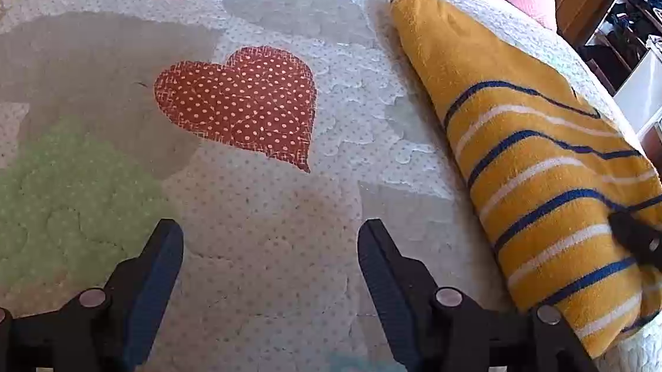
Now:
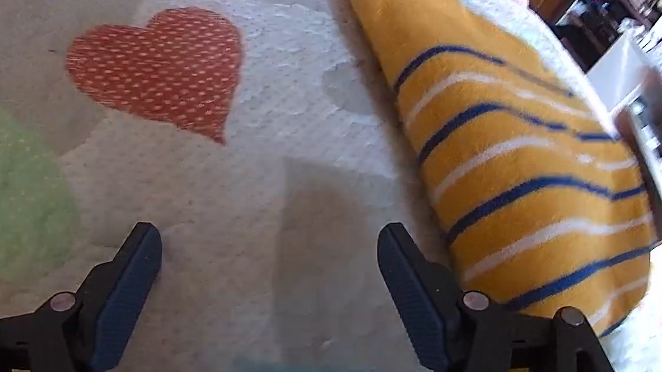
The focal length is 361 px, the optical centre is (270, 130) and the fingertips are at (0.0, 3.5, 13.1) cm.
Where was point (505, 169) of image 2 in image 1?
[539, 187]
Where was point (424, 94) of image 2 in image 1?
[470, 126]
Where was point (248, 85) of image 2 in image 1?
[323, 119]
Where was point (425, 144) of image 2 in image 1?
[473, 169]
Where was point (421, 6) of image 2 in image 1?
[463, 43]
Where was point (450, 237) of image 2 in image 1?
[496, 249]
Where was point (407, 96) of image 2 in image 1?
[455, 128]
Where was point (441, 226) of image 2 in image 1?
[489, 239]
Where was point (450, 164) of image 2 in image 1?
[494, 186]
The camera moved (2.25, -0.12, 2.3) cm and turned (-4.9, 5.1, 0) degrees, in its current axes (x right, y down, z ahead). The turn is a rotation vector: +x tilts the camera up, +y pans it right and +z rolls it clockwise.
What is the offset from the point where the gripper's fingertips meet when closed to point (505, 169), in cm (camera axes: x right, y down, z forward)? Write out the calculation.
Match in image 1: (539, 187)
Lens distortion: too large to triangulate
Depth by eye: about 12.6 cm
Right of the camera: about 9.7 cm
Down from the camera: about 1.6 cm
Offset = (right, down, depth) - fingertips = (9.7, 1.6, 12.6) - (0.0, 3.5, 13.1) = (9.7, -1.9, -0.5) cm
Would closing now pinch that exact spot? no
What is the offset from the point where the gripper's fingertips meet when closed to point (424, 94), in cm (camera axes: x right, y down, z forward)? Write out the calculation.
Match in image 1: (470, 126)
Lens distortion: too large to triangulate
Depth by eye: about 16.5 cm
Right of the camera: about 7.6 cm
Down from the camera: about -1.8 cm
Offset = (right, down, depth) - fingertips = (7.6, -1.8, 16.5) - (0.0, 3.5, 13.1) = (7.6, -5.3, 3.4) cm
Would closing now pinch that exact spot? no
